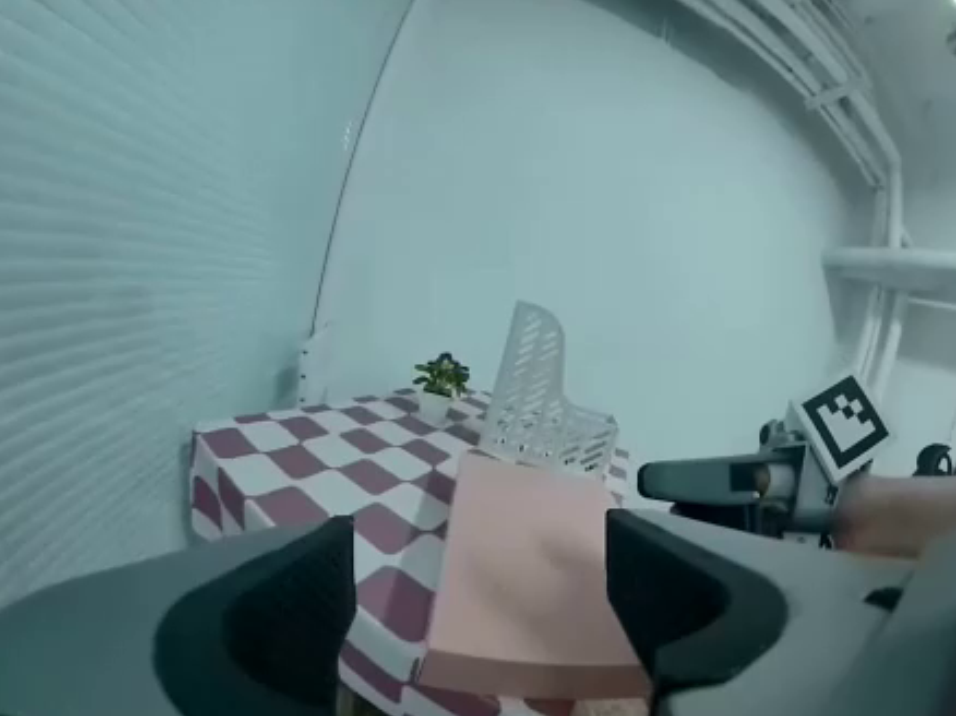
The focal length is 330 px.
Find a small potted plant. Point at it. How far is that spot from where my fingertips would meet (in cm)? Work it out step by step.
Where the fingertips would meet: at (502, 513), depth ≈ 11.0 cm
Small potted plant: at (444, 378), depth ≈ 71.2 cm
Forward = object depth − fingertip depth = 71.2 − 11.0 = 60.2 cm
Right of the fingertips ≈ -8.6 cm
Down from the fingertips ≈ -1.7 cm
Straight-line distance = √(forward² + right² + down²) = √(60.2² + (-8.6)² + (-1.7)²) = 60.8 cm
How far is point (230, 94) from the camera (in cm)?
30.4
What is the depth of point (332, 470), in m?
0.458
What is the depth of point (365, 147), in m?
0.947
